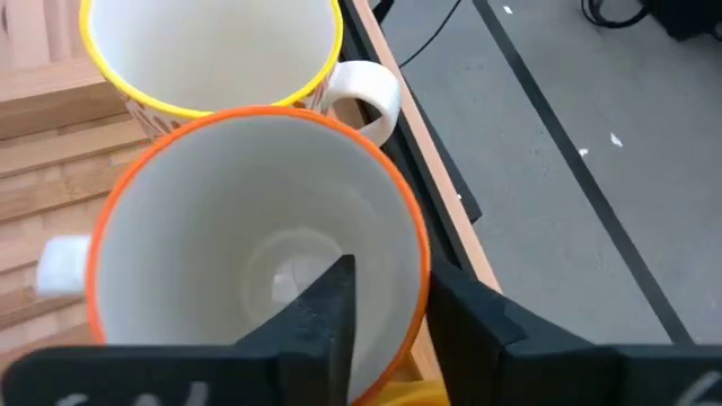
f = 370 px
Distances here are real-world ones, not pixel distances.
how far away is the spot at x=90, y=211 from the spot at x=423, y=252 18.6 cm
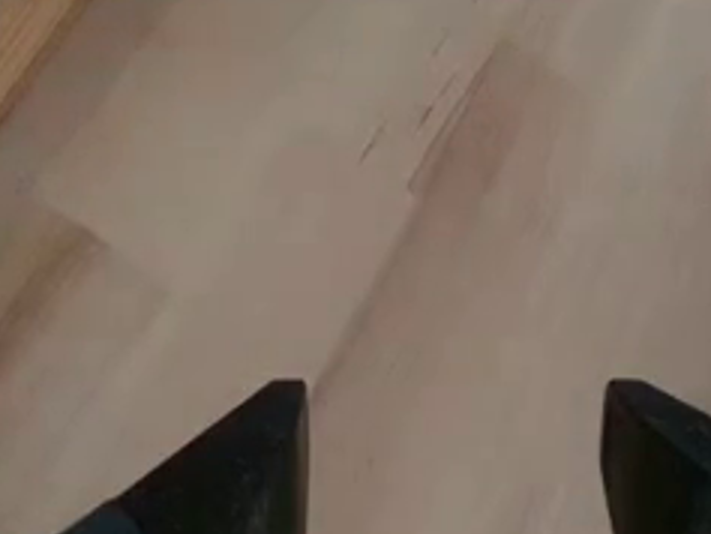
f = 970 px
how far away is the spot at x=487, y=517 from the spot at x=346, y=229 9.4 cm
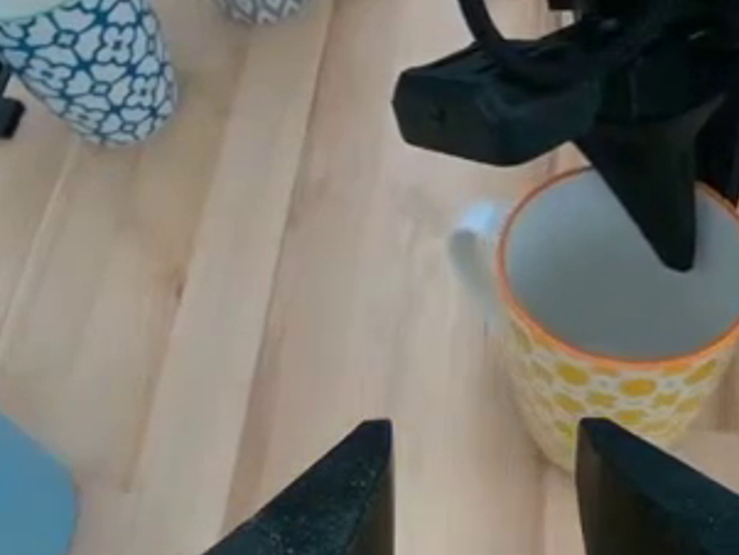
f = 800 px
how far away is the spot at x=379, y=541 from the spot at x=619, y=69 15.3 cm
